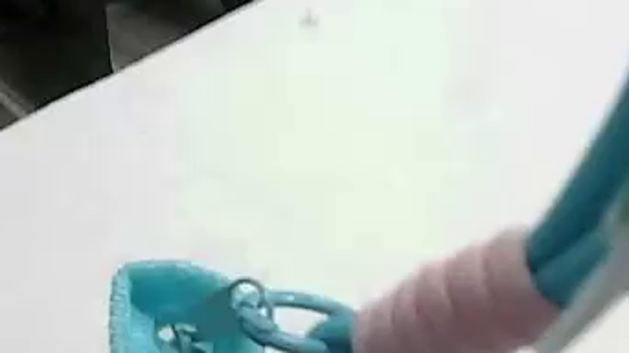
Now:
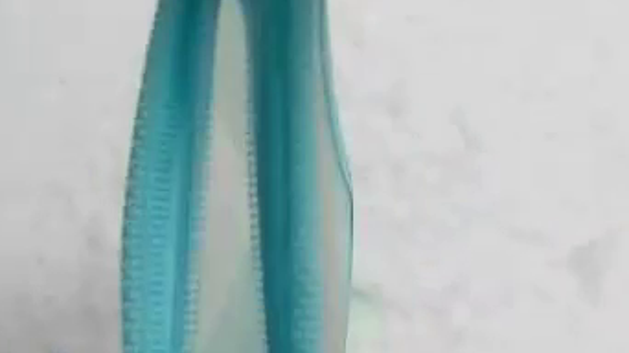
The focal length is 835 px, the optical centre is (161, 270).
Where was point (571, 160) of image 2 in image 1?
out of view
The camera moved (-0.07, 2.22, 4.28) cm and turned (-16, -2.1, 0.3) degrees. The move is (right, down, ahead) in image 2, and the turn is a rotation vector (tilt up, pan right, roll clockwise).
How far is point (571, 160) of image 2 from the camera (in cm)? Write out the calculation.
Match in image 1: out of view, so can't triangulate
Estimated depth ≈ 32.5 cm
